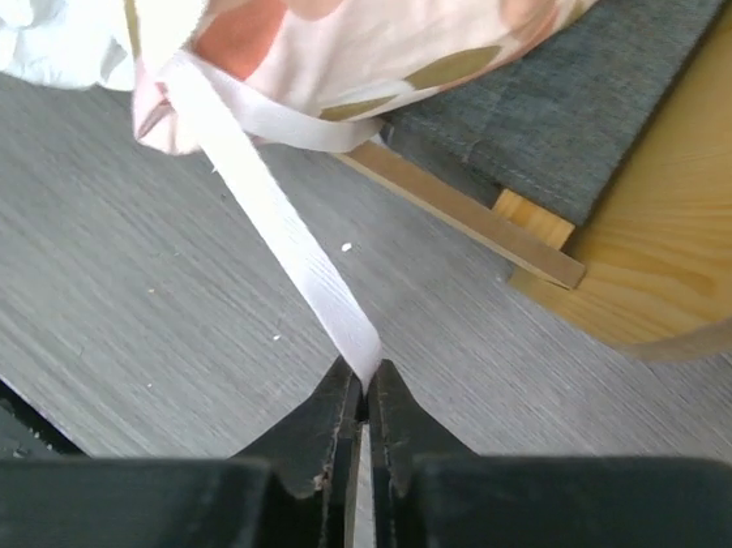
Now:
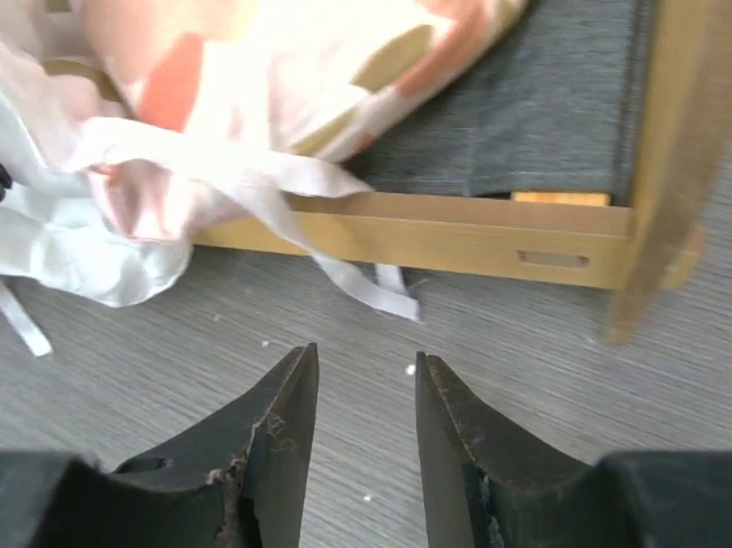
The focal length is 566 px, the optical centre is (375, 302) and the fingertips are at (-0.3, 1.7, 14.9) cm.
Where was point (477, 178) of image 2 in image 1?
[479, 152]
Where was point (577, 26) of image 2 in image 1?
[631, 49]
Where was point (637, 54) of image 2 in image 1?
[662, 104]
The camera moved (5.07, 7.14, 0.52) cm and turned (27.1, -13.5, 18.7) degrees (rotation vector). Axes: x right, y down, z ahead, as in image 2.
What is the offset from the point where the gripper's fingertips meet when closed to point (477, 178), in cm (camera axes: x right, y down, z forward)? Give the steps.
Match in image 1: (479, 152)
Lens distortion: small
With the camera's turn undone = (479, 152) rotated by (-27.1, 13.5, -18.7) degrees = (608, 371)
Disparity in y = 371 − 178 = 193 px
Pixels from centre = 371 − 302 = 69 px
Depth = (focal length × move down − pixels from centre × move ahead) / disparity = (566 × 7.14 − 69 × 0.52) / 193 = (4041.24 − 35.88) / 193 = 4005.36 / 193 = 20.8 cm
Right of the camera = (x − centre x) × depth / focal length = (477 − 375) × 20.8 / 566 = 3.7 cm
Down from the camera = (y − centre y) × depth / focal length = (178 − 302) × 20.8 / 566 = -4.6 cm
Offset = (right, down, depth) − fingertips = (3.7, -4.6, 20.8) − (-0.3, 1.7, 14.9) = (4.0, -6.3, 5.9) cm
Between the fingers? no
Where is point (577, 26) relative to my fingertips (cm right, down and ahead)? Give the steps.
Match in image 1: (631, 49)
Lens distortion: small
With the camera's turn undone = (631, 49) rotated by (-27.1, 13.5, -18.7) degrees = (710, 228)
Disparity in y = 228 − 26 = 202 px
Pixels from centre = 228 − 302 = -74 px
Depth = (focal length × move down − pixels from centre × move ahead) / disparity = (566 × 7.14 − (-74) × 0.52) / 202 = (4041.24 − (-38.48)) / 202 = 4079.72 / 202 = 20.2 cm
Right of the camera = (x − centre x) × depth / focal length = (577 − 375) × 20.2 / 566 = 7.2 cm
Down from the camera = (y − centre y) × depth / focal length = (26 − 302) × 20.2 / 566 = -9.9 cm
Offset = (right, down, depth) − fingertips = (7.2, -9.9, 20.2) − (-0.3, 1.7, 14.9) = (7.5, -11.6, 5.3) cm
Between the fingers? no
